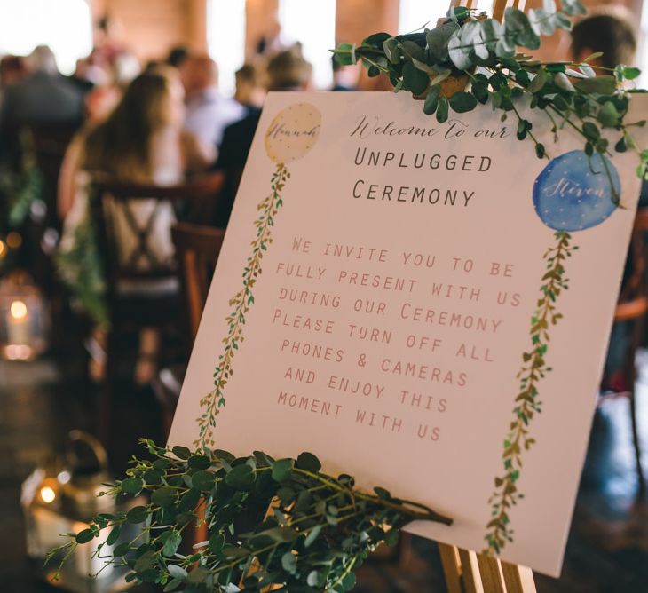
How far is the lit candle seen at x=18, y=324 from me, looking through this camera (centimetres)? Digits only. 394
Need depth of the blurred seated guest seen at x=613, y=54 from the camera. Report lengths in centimetres. Digits only. 284
Figure out whether the blonde-haired woman or pixel x=370, y=183 is nearer the camera. pixel x=370, y=183
Tell me the distance from the viewpoint to the chair with cross back seen at x=141, y=258. Report lengths in centimetres. Digits only. 318
Tell me how far into the scene pixel x=359, y=268 sits, measured from the camera. Report lengths in centimetres. Digits only. 172
The chair with cross back seen at x=141, y=258 to the lit candle seen at x=18, y=324, how far (centimetres)? Digits only. 96
At what distance from the camera does pixel x=150, y=296 appear (centimetres)? Digits only. 314
does the camera sit more than 400 centimeters from pixel x=107, y=187
Answer yes or no. No.
